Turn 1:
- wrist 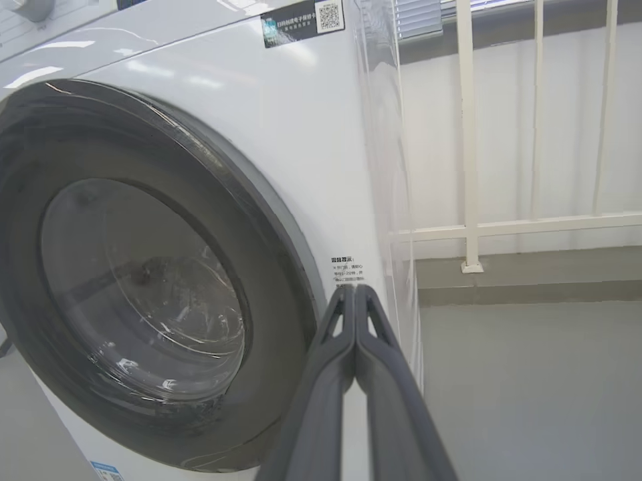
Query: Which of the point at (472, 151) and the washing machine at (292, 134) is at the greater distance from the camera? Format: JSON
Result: {"answer": "point at (472, 151)"}
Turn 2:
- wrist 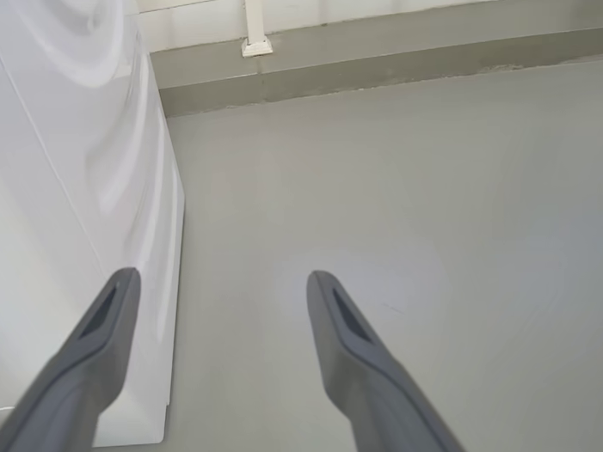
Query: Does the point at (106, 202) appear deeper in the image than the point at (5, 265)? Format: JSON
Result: {"answer": true}
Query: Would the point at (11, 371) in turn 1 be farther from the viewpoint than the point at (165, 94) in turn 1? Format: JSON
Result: {"answer": true}
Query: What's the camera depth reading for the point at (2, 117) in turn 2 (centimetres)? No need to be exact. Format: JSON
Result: {"answer_cm": 18}
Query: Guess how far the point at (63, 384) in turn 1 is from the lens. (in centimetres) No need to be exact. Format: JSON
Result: {"answer_cm": 47}
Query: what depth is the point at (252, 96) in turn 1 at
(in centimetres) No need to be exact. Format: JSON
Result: {"answer_cm": 28}
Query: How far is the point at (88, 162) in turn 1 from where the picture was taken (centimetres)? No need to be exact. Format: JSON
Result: {"answer_cm": 33}
